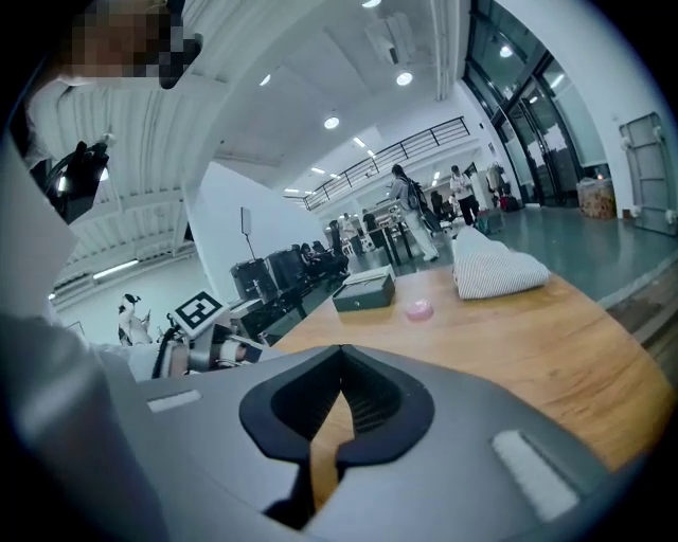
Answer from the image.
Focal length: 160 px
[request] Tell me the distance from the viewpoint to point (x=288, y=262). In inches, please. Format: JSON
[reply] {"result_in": 124.5}
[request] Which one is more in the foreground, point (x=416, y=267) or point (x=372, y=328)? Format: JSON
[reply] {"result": "point (x=372, y=328)"}
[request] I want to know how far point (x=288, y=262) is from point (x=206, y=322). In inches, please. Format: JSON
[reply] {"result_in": 123.8}
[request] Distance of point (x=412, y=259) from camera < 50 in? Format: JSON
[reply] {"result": false}
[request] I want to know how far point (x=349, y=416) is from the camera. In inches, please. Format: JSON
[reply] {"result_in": 8.9}
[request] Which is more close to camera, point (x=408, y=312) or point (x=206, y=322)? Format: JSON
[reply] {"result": "point (x=206, y=322)"}
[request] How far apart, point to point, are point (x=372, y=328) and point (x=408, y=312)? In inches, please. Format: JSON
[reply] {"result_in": 4.8}
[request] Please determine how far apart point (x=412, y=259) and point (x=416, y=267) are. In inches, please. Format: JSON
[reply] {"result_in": 19.5}
